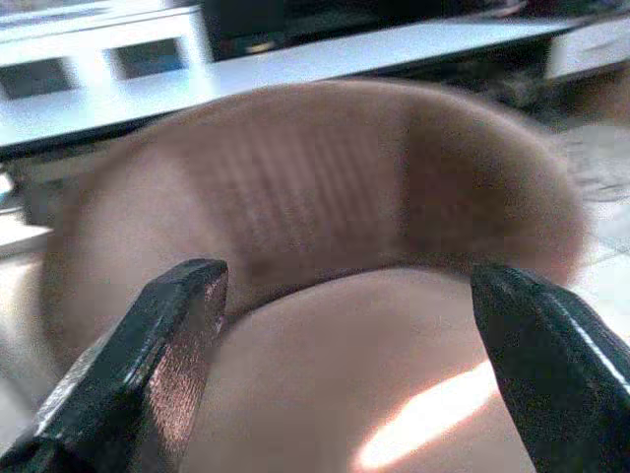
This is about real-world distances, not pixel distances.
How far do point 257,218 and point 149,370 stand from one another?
681 mm

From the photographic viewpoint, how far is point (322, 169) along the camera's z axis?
2.503 feet

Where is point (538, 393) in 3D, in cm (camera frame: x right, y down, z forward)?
(4.1, 2.9, 7.4)

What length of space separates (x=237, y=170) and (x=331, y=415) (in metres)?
0.435

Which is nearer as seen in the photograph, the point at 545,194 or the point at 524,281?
the point at 524,281

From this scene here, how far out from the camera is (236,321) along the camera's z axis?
743mm

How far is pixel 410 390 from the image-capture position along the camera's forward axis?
539mm

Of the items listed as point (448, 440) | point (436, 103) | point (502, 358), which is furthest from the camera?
point (436, 103)

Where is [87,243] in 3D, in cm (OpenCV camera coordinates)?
(-31.6, 1.0, 55.1)

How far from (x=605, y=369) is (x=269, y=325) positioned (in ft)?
2.235

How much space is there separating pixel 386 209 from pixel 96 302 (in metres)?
0.514

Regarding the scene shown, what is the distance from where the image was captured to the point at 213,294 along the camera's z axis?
89mm

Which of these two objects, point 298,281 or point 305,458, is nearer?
point 305,458

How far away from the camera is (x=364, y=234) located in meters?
0.794

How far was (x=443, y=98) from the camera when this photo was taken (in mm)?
763

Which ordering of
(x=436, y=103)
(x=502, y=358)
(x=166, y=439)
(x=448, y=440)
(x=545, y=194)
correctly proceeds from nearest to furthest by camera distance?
(x=166, y=439) → (x=502, y=358) → (x=448, y=440) → (x=545, y=194) → (x=436, y=103)

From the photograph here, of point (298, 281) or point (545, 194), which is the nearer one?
point (545, 194)

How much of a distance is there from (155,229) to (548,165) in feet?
2.102

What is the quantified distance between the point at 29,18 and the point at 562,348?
1.572 meters

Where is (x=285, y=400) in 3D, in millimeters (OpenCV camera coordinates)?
(-43, 227, 556)

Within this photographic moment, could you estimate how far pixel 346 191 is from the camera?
0.771 metres

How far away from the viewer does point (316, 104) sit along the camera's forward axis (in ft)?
2.534

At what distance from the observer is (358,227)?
78.8 centimetres
